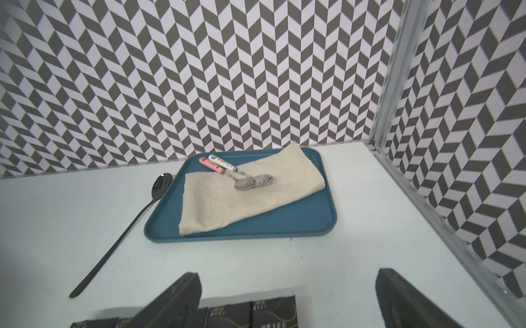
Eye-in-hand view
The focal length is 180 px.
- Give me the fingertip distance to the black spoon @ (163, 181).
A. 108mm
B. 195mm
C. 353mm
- C.
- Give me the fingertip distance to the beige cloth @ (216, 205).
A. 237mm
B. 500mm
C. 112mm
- A.
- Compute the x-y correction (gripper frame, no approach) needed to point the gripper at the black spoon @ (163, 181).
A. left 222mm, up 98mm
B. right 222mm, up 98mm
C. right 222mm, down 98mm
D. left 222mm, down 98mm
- D.
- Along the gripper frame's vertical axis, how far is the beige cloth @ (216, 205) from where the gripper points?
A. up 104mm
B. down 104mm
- B.
